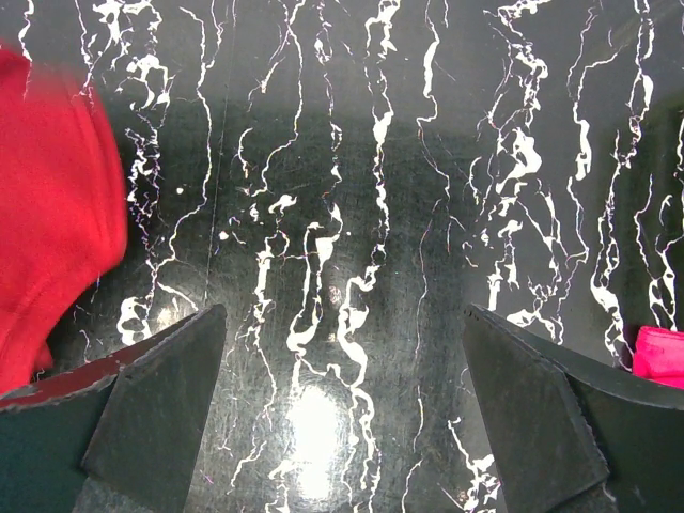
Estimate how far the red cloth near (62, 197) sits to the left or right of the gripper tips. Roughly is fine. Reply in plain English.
It comes to 199 mm left.

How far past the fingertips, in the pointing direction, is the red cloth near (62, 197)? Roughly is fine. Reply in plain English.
Approx. 143 mm.

